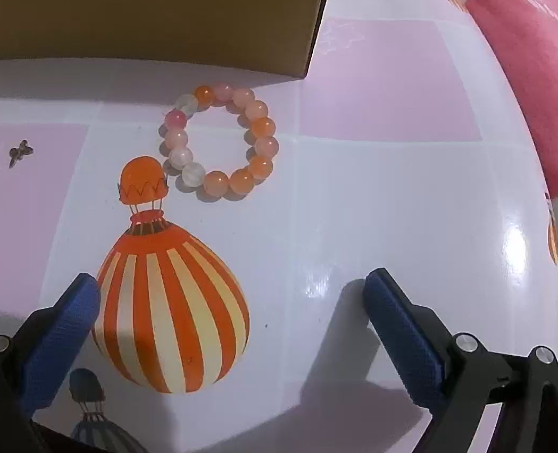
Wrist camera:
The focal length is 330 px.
Which one is closer up, pixel (142,420) or pixel (490,169)?

pixel (142,420)

Is pixel (486,123) or is pixel (454,268) the farther one from the camera?

pixel (486,123)

Is pixel (421,7) nearer to the point the photo was taken from than pixel (362,337)? Return a boolean.

false

Pixel (490,169) to pixel (142,420), how far?

18.9 cm

Length of the straight line joining pixel (362,337) and pixel (421,7)?

21.4 cm

I'd like the distance from the camera to pixel (21,215).

11.1 cm

